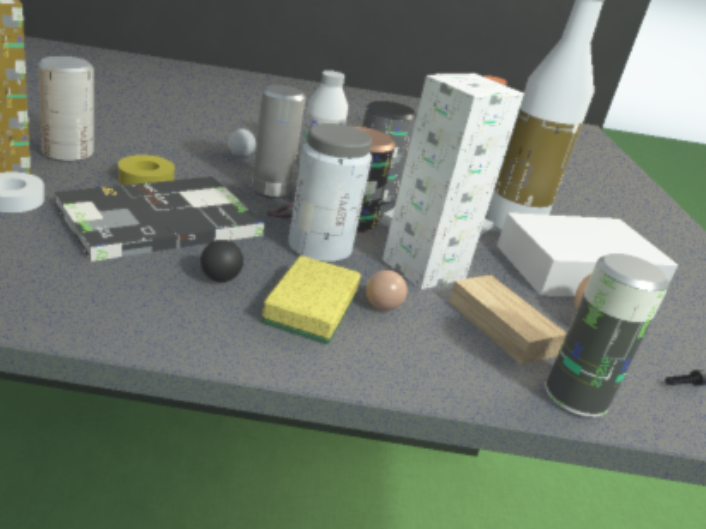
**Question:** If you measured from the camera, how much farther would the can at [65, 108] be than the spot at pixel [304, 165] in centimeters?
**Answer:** 11.0cm

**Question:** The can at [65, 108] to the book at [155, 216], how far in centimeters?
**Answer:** 21.3cm

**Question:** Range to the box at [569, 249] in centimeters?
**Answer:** 78.5cm

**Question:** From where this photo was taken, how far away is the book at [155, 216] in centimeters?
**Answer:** 73.8cm

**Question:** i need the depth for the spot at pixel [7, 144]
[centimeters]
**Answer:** 76.3cm

